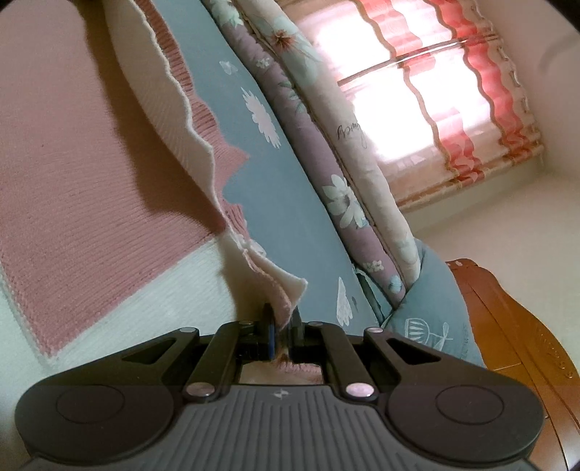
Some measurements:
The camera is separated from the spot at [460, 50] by 142 centimeters.
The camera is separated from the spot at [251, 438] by 4 centimeters.
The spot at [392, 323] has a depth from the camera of 72 centimeters.
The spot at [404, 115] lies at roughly 180 centimeters from the camera.
